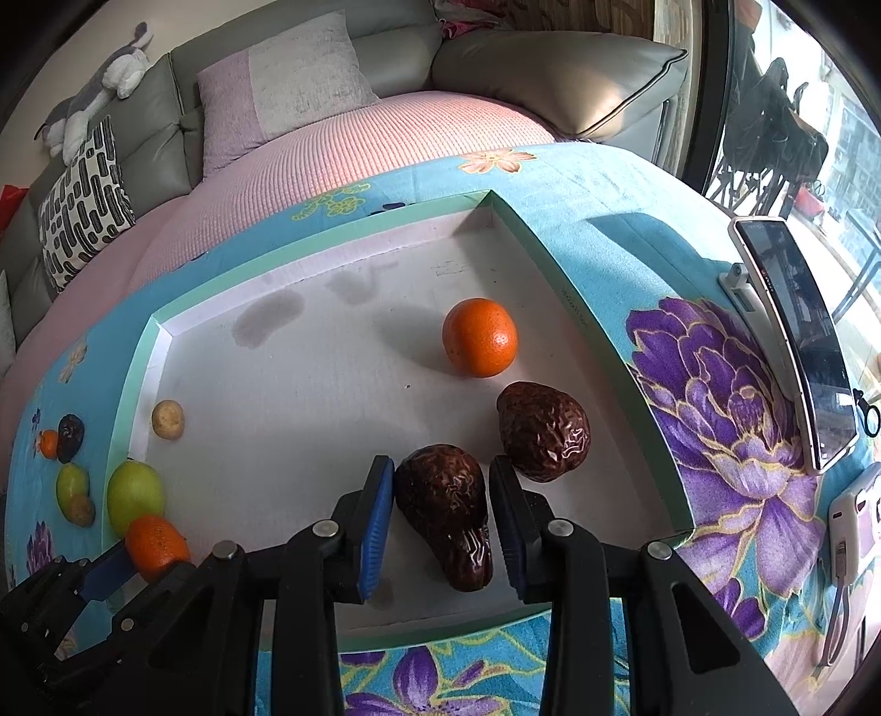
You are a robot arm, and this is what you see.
**Which would survive longer if the image were gradually cropped from the left: the large orange @ (478, 329) or the small tan fruit @ (166, 413)?**
the large orange

**If the large orange @ (478, 329) stays put and the small tan fruit @ (166, 413) is nudged sideways toward it, is the small tan fruit @ (166, 413) nudged left or right?**
right

